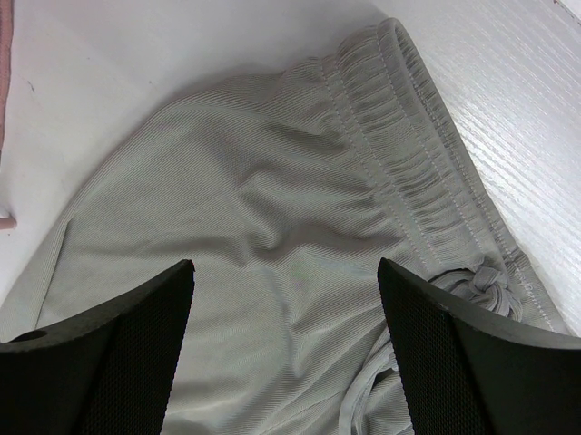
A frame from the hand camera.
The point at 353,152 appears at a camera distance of 16.0 centimetres.
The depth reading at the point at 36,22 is 18.0 centimetres.
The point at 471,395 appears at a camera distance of 7.5 centimetres.
